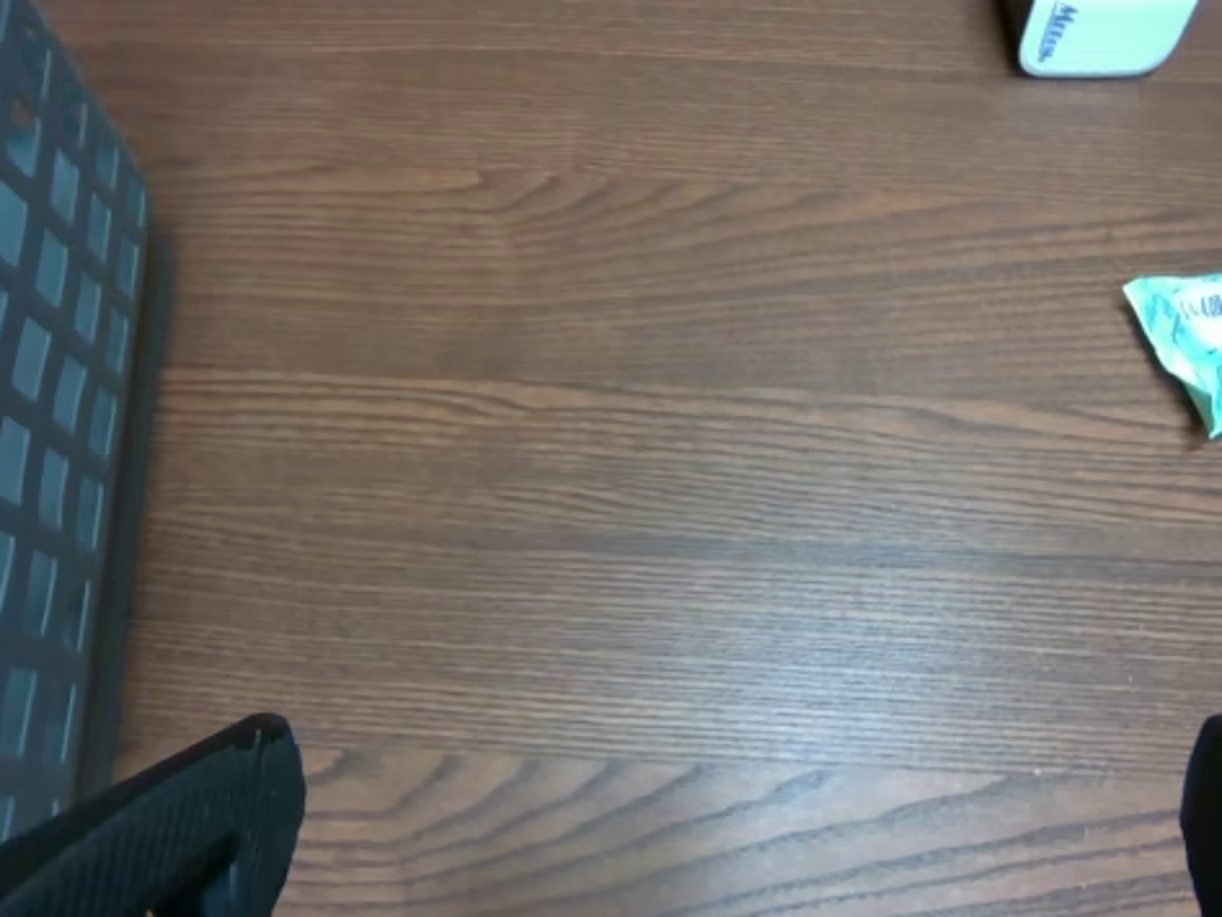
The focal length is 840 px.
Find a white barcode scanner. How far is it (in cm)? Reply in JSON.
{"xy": [1083, 37], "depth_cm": 45.1}
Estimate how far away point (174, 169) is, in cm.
42.6
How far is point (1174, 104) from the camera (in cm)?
47.1
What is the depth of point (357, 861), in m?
0.304
